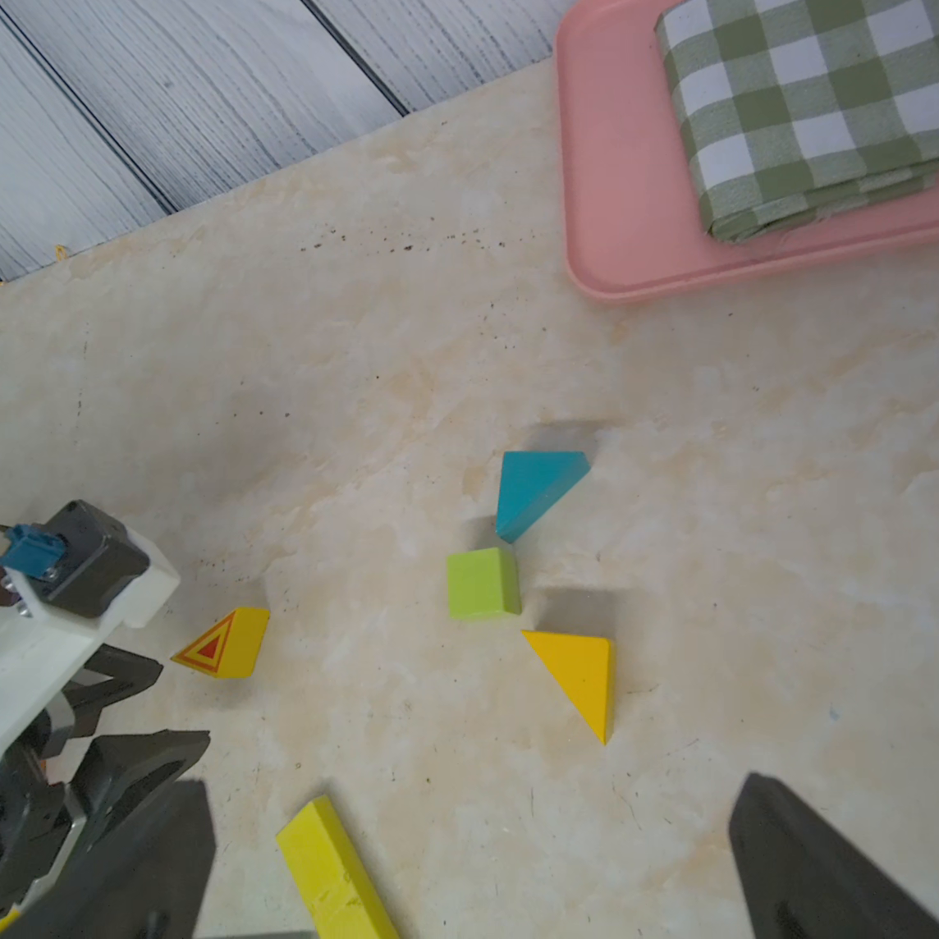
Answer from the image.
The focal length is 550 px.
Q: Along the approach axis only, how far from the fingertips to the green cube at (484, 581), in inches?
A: The green cube at (484, 581) is 6 in ahead.
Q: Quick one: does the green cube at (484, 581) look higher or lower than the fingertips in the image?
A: The green cube at (484, 581) is higher in the image.
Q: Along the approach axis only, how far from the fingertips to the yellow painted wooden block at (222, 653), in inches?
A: The yellow painted wooden block at (222, 653) is 7 in ahead.
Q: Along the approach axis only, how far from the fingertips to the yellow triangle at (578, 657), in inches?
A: The yellow triangle at (578, 657) is 5 in ahead.
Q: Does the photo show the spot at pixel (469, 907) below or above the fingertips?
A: The spot at pixel (469, 907) appears below the fingertips in the photo.
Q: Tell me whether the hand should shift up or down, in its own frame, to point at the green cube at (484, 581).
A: In gripper coordinates, the vertical direction toward the green cube at (484, 581) is down.
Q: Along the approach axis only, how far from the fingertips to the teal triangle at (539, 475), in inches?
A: The teal triangle at (539, 475) is 7 in ahead.
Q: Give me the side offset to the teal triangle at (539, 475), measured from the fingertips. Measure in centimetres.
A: Estimate: 3 cm to the right.
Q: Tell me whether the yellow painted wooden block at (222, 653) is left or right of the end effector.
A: Going by the photo, left.
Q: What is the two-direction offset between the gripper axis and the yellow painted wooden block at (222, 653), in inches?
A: The sideways and vertical offset from the gripper's axis to the yellow painted wooden block at (222, 653) is 6 in to the left and 5 in down.
